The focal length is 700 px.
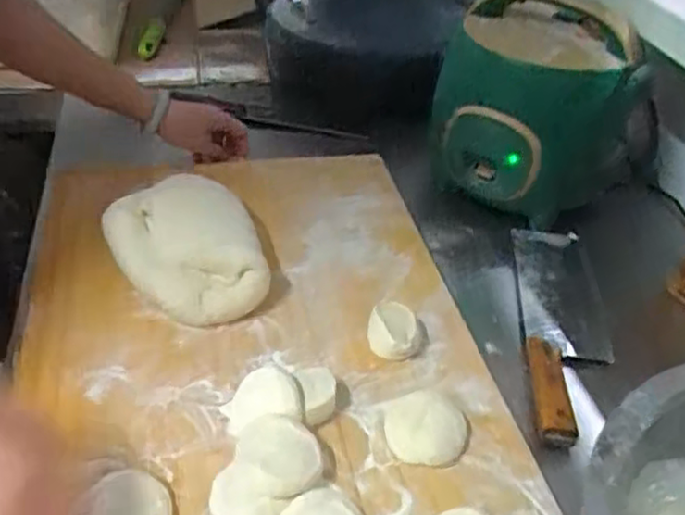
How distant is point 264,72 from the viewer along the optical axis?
1.16 m

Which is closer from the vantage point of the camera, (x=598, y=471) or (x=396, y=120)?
(x=598, y=471)

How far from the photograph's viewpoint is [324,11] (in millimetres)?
1056

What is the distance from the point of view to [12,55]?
2.609 feet

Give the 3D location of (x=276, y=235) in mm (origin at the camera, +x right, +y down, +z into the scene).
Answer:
(-75, -25, 793)

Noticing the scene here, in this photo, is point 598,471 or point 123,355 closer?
point 598,471

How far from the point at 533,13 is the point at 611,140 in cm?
18.2

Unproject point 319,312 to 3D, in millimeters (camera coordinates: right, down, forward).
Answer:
(-23, 55, 705)

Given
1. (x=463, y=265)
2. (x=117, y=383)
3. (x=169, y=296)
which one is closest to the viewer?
(x=117, y=383)

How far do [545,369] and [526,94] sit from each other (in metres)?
0.31

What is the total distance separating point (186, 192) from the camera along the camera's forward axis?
73.1 centimetres

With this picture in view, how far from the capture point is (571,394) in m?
0.64

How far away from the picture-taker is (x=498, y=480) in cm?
55.0

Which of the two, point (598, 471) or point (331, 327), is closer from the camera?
point (598, 471)

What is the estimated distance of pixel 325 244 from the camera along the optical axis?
0.80m

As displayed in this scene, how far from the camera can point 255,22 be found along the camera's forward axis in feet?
4.27

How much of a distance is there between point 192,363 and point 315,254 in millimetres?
203

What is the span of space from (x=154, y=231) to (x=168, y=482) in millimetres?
271

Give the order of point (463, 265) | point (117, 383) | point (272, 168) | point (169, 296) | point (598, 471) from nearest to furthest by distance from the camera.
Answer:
point (598, 471)
point (117, 383)
point (169, 296)
point (463, 265)
point (272, 168)

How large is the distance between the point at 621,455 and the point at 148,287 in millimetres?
452

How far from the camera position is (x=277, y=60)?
1.13 metres

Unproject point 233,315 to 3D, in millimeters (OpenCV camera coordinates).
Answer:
(-105, 56, 679)

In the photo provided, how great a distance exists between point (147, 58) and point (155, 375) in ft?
2.42
